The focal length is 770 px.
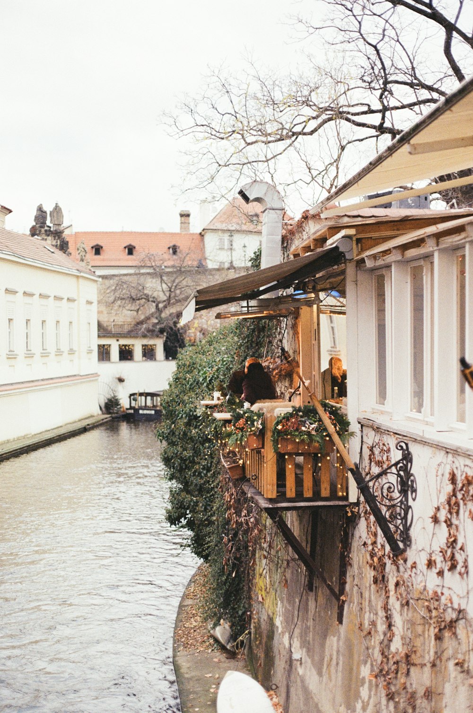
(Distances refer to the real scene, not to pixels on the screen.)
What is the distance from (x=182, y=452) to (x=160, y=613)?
2.70 metres

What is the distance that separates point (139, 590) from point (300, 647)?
6584 mm

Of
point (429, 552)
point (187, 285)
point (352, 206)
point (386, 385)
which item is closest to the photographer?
point (429, 552)

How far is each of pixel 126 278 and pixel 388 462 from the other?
45867 mm

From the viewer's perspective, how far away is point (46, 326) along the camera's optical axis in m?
36.0

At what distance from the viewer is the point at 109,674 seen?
10.3m

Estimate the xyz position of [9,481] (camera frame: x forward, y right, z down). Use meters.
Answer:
(22.42, -6.64, 3.65)

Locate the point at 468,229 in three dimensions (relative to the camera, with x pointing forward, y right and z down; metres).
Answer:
(4.08, 1.24, -0.68)

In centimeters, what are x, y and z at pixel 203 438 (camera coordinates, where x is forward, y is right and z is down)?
(1238, -53, 133)

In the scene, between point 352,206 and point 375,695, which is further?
point 352,206

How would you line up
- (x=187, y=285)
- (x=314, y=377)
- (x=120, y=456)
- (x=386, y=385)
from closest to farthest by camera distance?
(x=386, y=385) < (x=314, y=377) < (x=120, y=456) < (x=187, y=285)

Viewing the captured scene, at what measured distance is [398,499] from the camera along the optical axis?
510cm

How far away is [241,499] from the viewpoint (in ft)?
30.2

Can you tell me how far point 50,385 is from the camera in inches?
1356

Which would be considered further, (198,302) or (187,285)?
(187,285)

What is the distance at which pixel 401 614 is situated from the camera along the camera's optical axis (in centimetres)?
484

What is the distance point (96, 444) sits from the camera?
1222 inches

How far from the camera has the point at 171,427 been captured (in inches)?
563

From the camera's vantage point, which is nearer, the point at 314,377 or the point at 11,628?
the point at 314,377

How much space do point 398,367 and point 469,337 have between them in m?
1.11

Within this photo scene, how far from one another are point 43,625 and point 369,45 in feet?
37.6

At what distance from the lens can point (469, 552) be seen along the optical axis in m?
3.99

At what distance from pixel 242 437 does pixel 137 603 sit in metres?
7.51
